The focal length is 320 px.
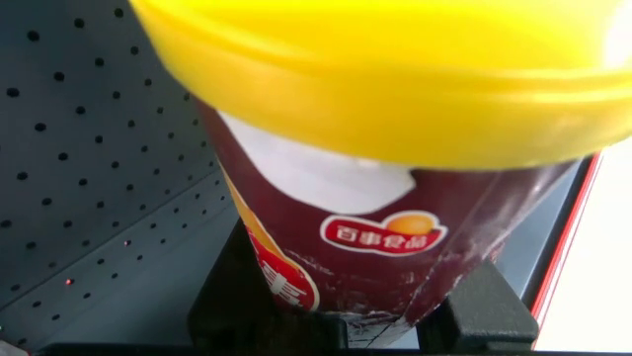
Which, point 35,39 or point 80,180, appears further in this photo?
point 80,180

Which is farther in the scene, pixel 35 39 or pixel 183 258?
pixel 183 258

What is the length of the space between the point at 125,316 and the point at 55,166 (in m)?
0.146

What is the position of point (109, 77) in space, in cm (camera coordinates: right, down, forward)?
(-13.5, -6.8, 20.8)

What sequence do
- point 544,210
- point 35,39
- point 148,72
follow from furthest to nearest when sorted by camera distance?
1. point 544,210
2. point 148,72
3. point 35,39

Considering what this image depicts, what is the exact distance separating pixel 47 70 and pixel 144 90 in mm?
55

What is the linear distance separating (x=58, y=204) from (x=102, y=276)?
3.10 inches

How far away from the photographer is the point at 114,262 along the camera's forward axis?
268mm

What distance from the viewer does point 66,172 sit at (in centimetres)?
21.4

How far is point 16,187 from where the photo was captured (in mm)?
197

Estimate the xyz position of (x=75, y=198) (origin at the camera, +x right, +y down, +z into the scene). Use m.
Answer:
(-0.170, 0.011, 0.225)

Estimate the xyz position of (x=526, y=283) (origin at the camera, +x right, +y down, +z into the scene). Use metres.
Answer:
(0.197, 0.094, 0.297)

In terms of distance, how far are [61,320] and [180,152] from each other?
16.4 centimetres

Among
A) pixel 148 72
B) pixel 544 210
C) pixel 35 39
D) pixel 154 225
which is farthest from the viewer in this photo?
pixel 544 210

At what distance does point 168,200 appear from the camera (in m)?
0.282

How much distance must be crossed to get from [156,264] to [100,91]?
167 mm

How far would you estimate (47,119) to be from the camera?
0.635ft

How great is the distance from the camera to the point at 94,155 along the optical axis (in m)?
0.222

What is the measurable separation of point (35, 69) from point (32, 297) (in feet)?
0.537

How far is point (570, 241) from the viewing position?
33.4 centimetres

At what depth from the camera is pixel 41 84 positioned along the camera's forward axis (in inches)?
7.27

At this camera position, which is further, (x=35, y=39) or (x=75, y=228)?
(x=75, y=228)

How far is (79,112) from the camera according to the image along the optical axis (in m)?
0.207
